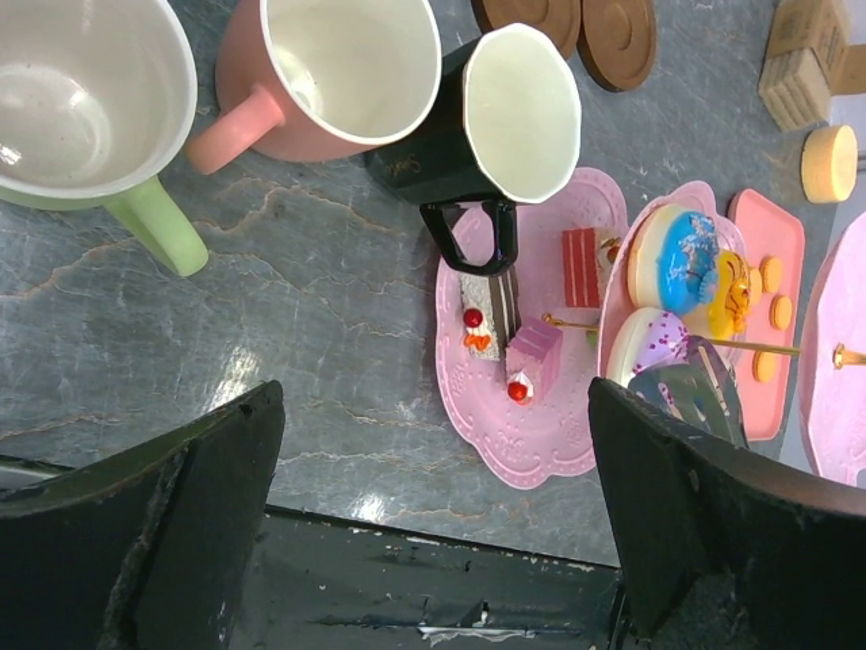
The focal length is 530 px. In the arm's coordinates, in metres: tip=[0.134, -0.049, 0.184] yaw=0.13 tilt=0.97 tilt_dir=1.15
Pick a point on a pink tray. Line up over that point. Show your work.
Pink tray: pixel (531, 443)
Where the gripper would land: (236, 340)
Gap right in the picture ≈ 0.227 m
Gap up in the picture ≈ -0.099 m
Picture right, in the arm's axes = (cos(yaw), sin(yaw)) = (cos(0.13), sin(0.13)) = (0.992, 0.130)
Picture up, in the arm's axes = (-sin(yaw), cos(yaw)) = (-0.130, 0.992)
Move = gap right * picture right + gap up * picture up = 0.227 * (0.992, 0.130) + (-0.099) * (-0.130, 0.992) = (0.238, -0.069) m
Target = tip + move = (0.134, -0.049) + (0.238, -0.069) = (0.372, -0.118) m
Distance to move = sqrt(0.238^2 + (-0.069)^2) = 0.248 m
Already lined up (within 0.02 m)? 0.248 >= 0.02, so no
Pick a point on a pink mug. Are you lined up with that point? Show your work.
Pink mug: pixel (326, 80)
Where the gripper would land: (236, 340)
Gap right in the picture ≈ 0.047 m
Gap up in the picture ≈ 0.143 m
Picture right, in the arm's axes = (cos(yaw), sin(yaw)) = (cos(0.13), sin(0.13)) = (0.992, 0.130)
Picture up, in the arm's axes = (-sin(yaw), cos(yaw)) = (-0.130, 0.992)
Move = gap right * picture right + gap up * picture up = 0.047 * (0.992, 0.130) + 0.143 * (-0.130, 0.992) = (0.028, 0.148) m
Target = tip + move = (0.134, -0.049) + (0.028, 0.148) = (0.162, 0.099) m
Distance to move = sqrt(0.028^2 + 0.148^2) = 0.151 m
Lined up (within 0.02 m)? 0.151 >= 0.02, so no
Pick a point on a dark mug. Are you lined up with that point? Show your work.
Dark mug: pixel (497, 141)
Where the gripper would land: (236, 340)
Gap right in the picture ≈ 0.133 m
Gap up in the picture ≈ 0.114 m
Picture right, in the arm's axes = (cos(yaw), sin(yaw)) = (cos(0.13), sin(0.13)) = (0.992, 0.130)
Picture up, in the arm's axes = (-sin(yaw), cos(yaw)) = (-0.130, 0.992)
Move = gap right * picture right + gap up * picture up = 0.133 * (0.992, 0.130) + 0.114 * (-0.130, 0.992) = (0.117, 0.130) m
Target = tip + move = (0.134, -0.049) + (0.117, 0.130) = (0.251, 0.081) m
Distance to move = sqrt(0.117^2 + 0.130^2) = 0.175 m
Lined up (within 0.02 m)? 0.175 >= 0.02, so no
